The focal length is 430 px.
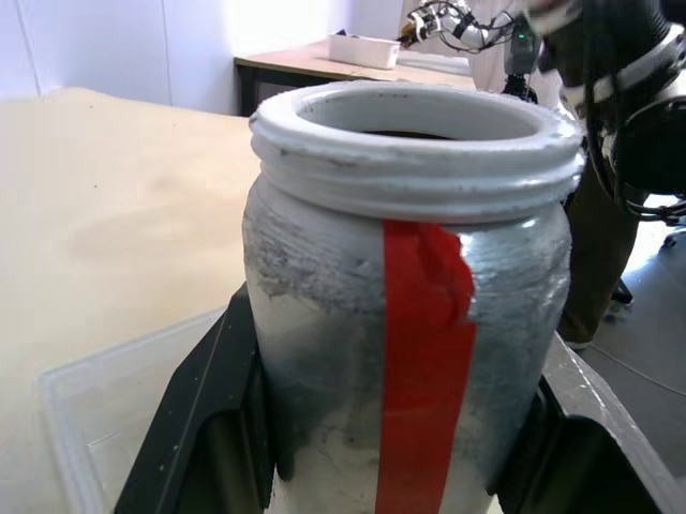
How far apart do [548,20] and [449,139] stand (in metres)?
0.258

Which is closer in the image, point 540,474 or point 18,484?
point 540,474

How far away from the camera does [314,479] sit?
0.214 feet

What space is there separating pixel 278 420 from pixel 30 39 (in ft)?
2.796

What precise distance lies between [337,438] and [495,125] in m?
0.052

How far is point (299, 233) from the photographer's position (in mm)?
55

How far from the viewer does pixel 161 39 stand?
85.8 cm

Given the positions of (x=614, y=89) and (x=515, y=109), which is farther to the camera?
(x=614, y=89)

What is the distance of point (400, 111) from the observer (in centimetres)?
6.9

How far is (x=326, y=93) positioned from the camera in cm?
6.5

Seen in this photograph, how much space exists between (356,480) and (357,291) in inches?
1.18

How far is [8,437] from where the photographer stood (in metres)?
0.194

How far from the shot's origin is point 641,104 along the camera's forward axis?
26.5 cm

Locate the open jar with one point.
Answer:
(407, 322)

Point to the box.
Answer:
[75, 407]

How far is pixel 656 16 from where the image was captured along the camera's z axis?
248 mm

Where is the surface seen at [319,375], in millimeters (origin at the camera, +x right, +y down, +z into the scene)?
(-3, 16, 56)

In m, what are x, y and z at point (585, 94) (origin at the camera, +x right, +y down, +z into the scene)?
(0.159, -0.108, 0.276)
